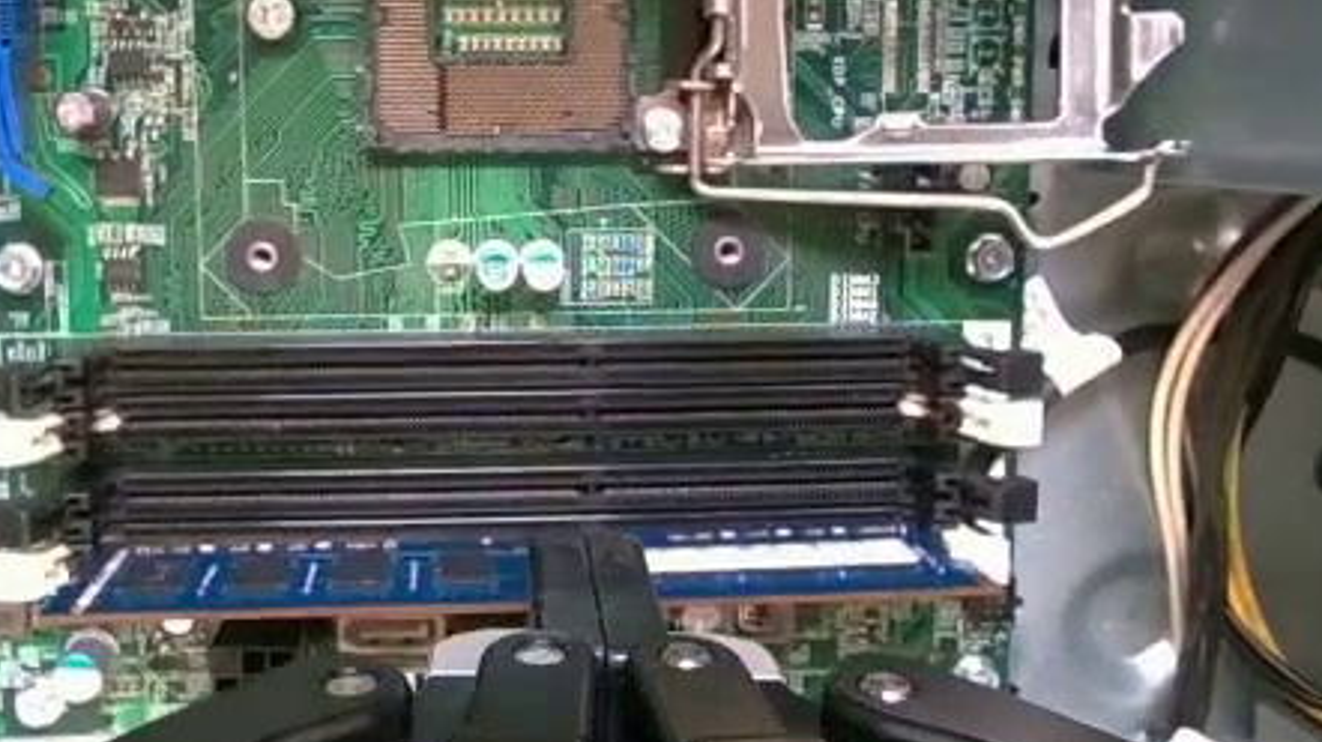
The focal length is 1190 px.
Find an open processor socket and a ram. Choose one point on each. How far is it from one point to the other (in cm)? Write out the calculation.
Open processor socket: at (506, 13), depth ≈ 18.5 cm
Ram: at (294, 572), depth ≈ 17.9 cm
Offset across the image ≈ 9.2 cm
Depth offset = 18.5 - 17.9 = 0.6 cm
Straight-line distance = √(offset across the image² + depth offset²) = √(9.2² + 0.6²) = 9.2 cm
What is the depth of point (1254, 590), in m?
0.20
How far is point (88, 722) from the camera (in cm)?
19.6
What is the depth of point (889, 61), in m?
0.19
